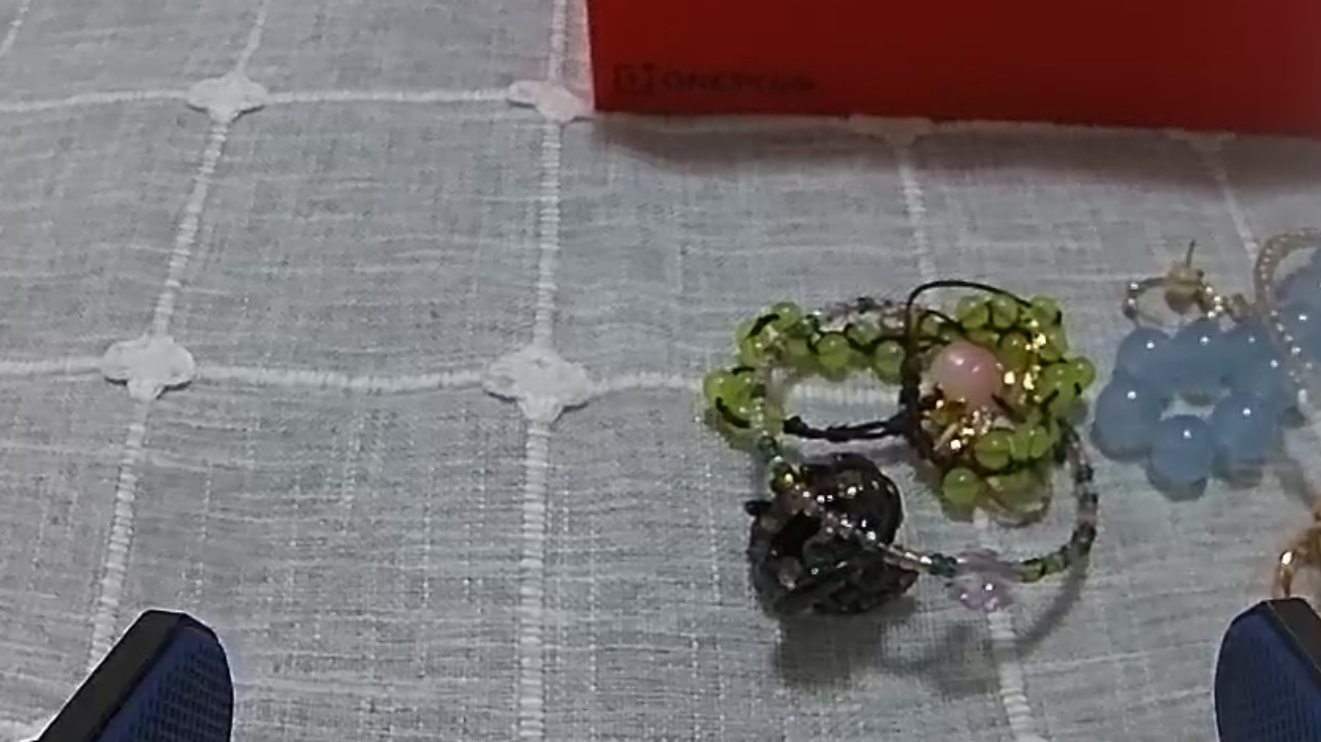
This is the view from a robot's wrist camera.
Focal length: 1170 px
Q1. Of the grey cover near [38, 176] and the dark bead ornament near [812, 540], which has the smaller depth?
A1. The dark bead ornament.

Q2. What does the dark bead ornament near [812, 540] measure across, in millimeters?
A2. About 23 millimeters.

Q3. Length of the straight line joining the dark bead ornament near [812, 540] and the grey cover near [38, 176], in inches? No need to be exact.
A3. About 7 inches.

